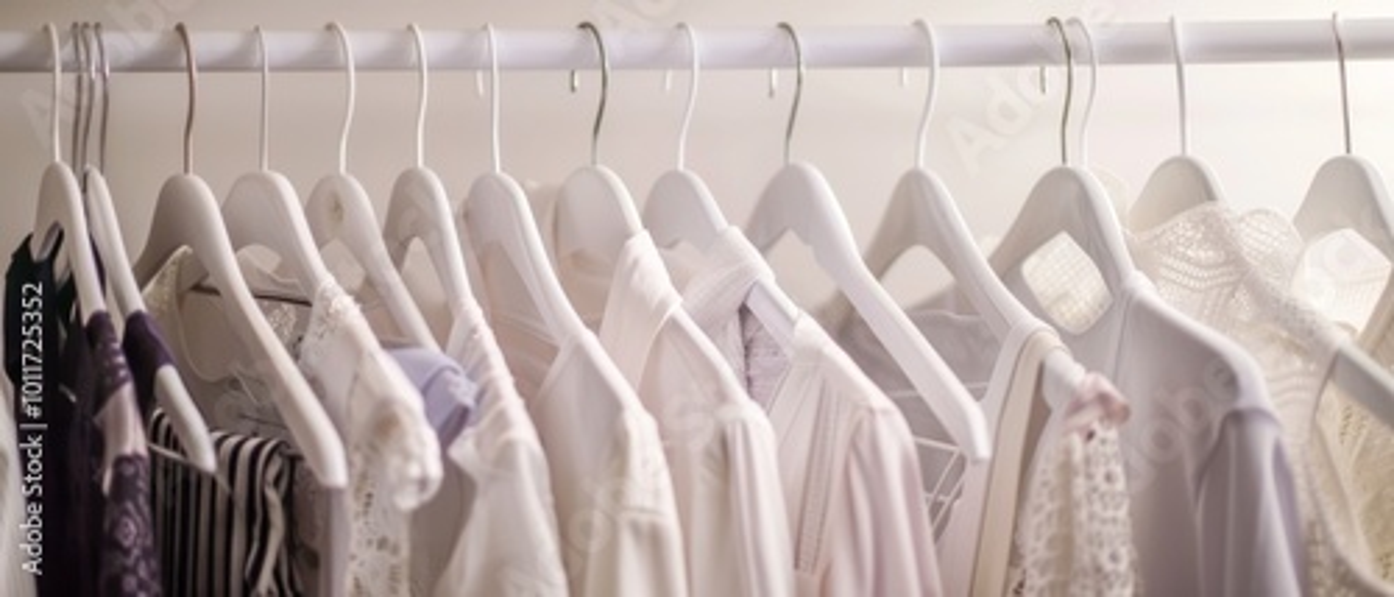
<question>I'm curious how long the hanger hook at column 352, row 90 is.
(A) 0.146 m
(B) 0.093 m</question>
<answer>B</answer>
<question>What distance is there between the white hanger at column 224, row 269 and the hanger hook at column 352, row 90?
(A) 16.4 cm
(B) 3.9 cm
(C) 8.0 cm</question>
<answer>A</answer>
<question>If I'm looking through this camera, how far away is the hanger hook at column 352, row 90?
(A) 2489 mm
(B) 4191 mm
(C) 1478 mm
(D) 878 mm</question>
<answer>C</answer>
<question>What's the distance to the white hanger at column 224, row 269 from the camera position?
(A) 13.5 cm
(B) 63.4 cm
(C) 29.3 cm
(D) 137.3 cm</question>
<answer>D</answer>
